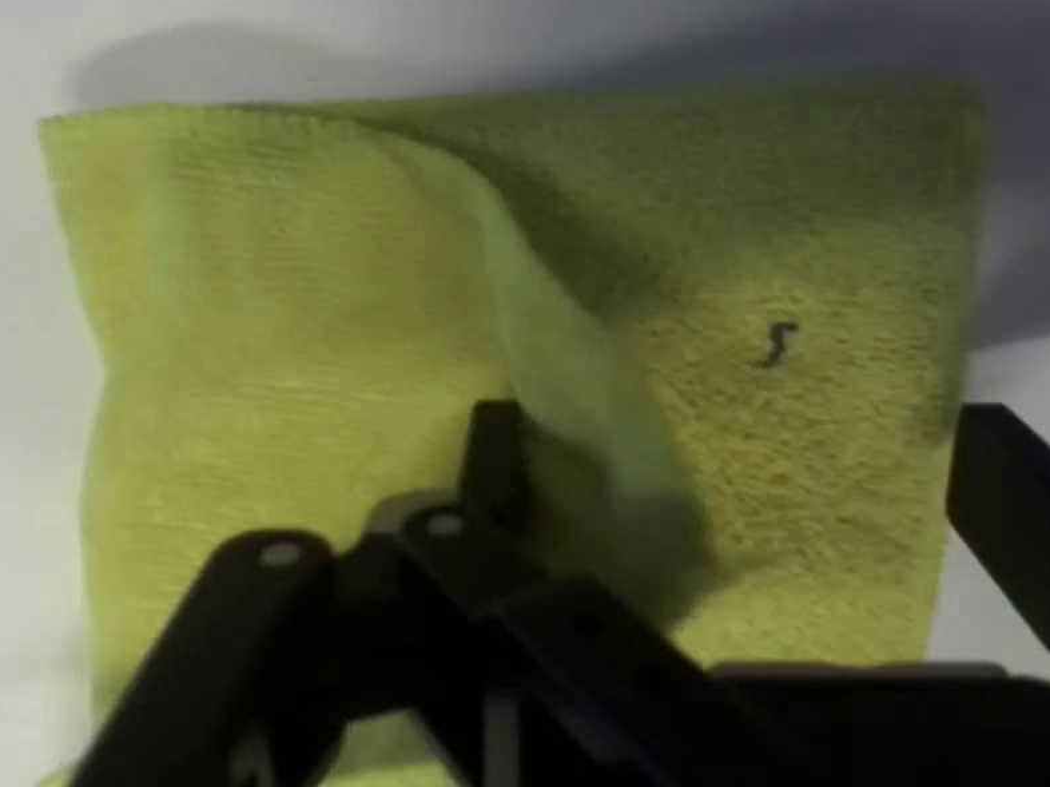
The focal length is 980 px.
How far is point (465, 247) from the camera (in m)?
0.166
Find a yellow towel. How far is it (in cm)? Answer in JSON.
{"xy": [366, 263], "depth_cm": 16.6}
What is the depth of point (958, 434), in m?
0.162
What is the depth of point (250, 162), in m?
0.162
